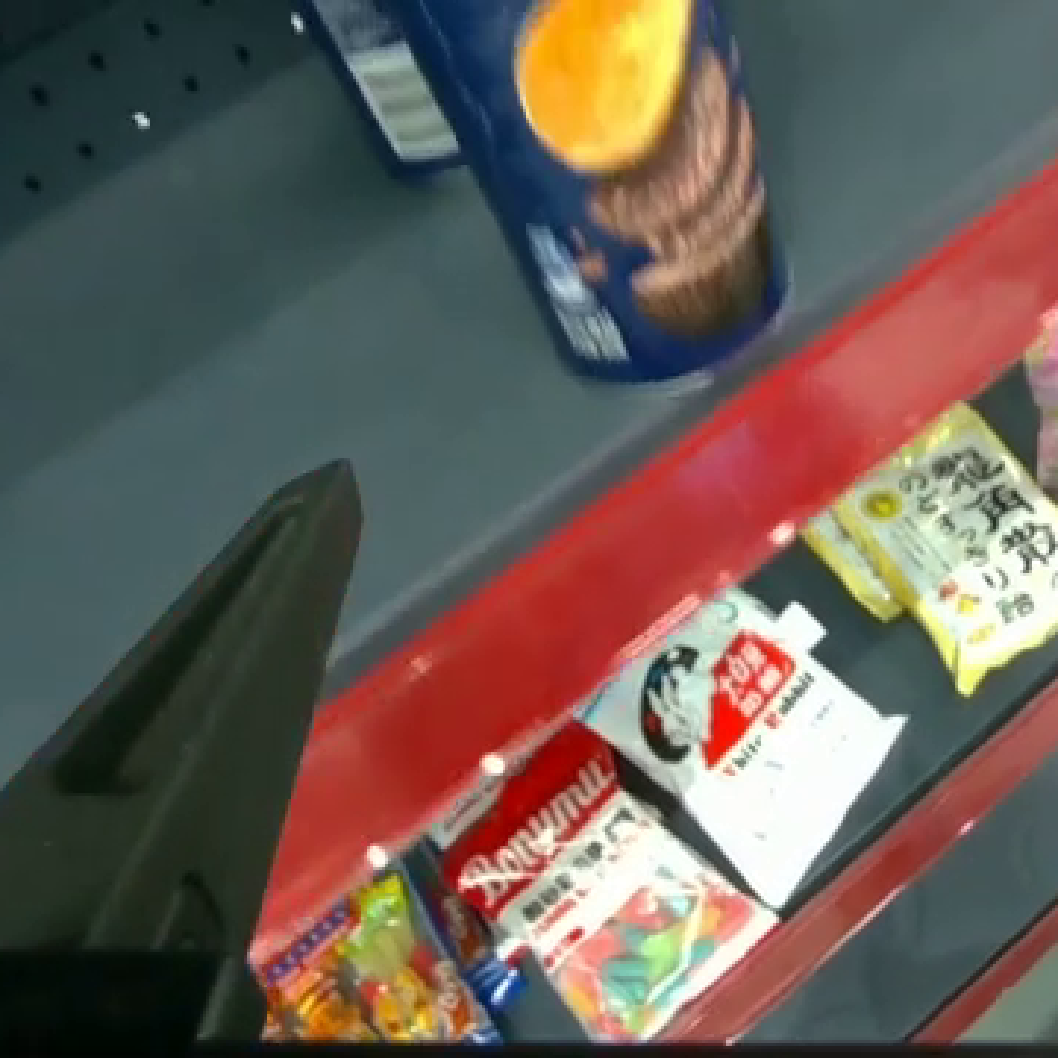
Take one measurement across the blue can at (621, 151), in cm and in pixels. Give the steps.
Physical size ≈ 5.7 cm
Opposite edges: (495, 213), (741, 93)
Size in the image = sqrt((741 - 495)^2 + (213 - 93)^2) = 274 px
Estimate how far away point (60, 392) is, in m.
0.33
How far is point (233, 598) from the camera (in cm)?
9.9
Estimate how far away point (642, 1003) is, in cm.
56.0
